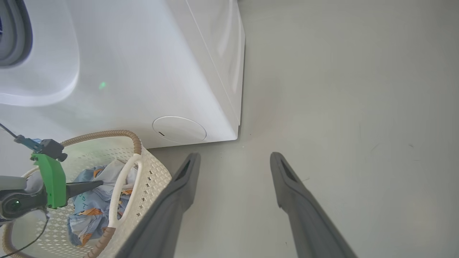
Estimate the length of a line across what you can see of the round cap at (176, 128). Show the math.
Real size ≈ 11.0 cm
Edge pixels: (153, 121), (205, 138)
Size in the image = √((205 − 153)² + (138 − 121)²) = 55 px
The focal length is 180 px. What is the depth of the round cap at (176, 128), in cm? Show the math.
Distance from the camera = focal length × real size / size in the image = 180 × 11.0 / 55 = 36.0 cm
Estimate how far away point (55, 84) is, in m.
0.284
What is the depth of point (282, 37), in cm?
53.7
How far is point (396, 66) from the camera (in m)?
0.364
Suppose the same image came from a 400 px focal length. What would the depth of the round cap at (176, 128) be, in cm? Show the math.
Distance from the camera = focal length × real size / size in the image = 400 × 11.0 / 55 = 80.0 cm
